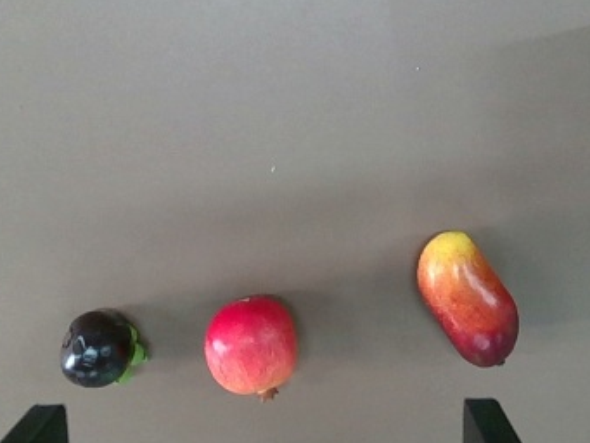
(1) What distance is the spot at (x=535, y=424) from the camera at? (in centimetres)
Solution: 63.0
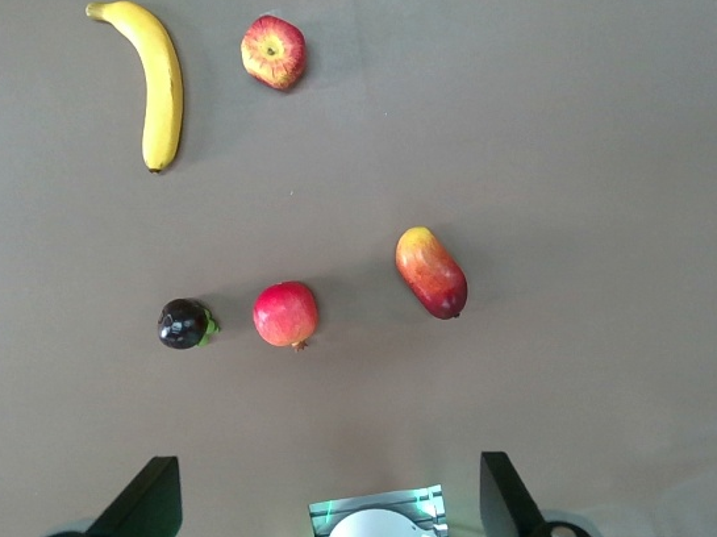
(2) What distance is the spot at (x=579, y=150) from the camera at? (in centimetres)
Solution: 61.1
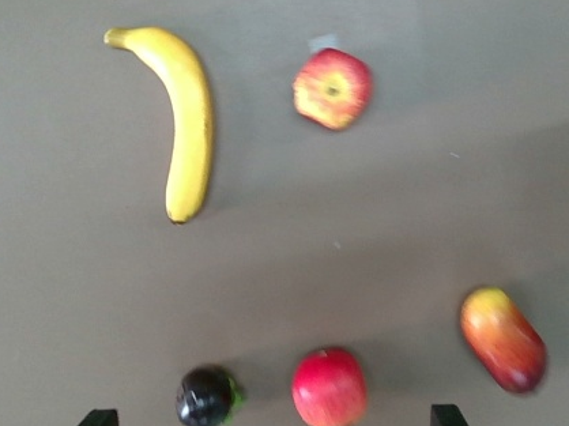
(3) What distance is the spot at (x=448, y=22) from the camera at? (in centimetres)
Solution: 48.8
